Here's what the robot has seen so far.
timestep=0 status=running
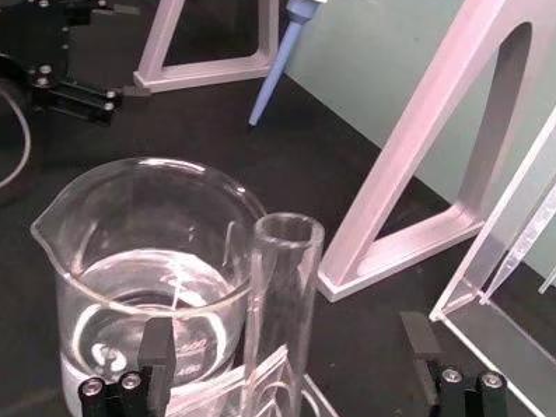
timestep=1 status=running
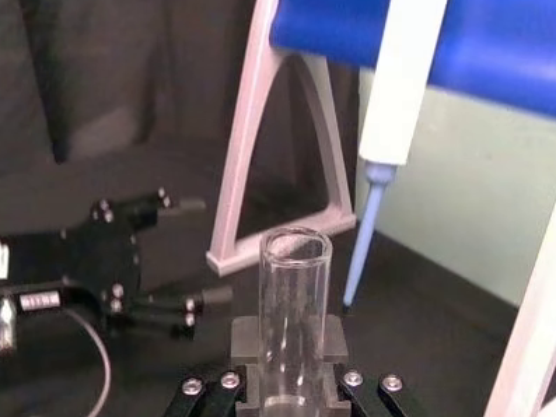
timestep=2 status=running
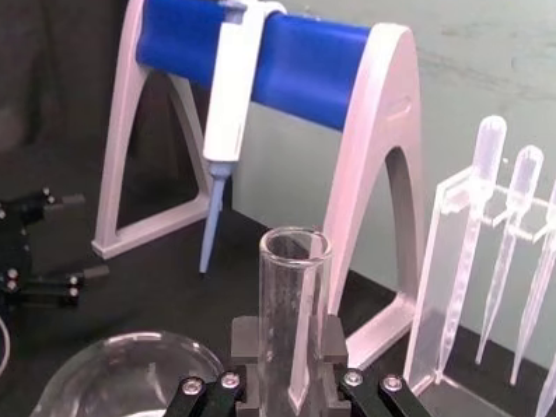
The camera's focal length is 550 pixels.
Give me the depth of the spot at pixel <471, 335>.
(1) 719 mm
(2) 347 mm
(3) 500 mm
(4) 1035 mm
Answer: 3
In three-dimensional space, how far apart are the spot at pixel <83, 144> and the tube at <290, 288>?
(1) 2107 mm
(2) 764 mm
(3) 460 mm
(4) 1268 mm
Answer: 2
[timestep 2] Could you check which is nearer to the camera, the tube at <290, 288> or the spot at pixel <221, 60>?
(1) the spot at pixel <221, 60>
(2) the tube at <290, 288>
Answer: 2
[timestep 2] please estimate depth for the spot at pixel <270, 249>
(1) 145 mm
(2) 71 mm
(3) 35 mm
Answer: 1
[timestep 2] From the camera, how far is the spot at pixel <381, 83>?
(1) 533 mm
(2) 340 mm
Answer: 2
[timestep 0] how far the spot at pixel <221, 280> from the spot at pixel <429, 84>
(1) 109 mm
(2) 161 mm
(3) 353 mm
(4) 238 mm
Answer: 2
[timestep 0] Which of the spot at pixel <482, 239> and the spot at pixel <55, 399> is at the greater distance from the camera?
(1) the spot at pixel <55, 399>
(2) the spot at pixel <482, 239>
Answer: 2
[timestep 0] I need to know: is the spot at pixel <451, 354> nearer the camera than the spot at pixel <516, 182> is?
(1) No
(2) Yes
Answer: 1
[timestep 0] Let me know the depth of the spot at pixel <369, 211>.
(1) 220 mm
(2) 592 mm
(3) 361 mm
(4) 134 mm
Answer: 3
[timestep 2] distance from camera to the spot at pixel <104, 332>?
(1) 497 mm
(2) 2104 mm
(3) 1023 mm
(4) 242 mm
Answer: 1
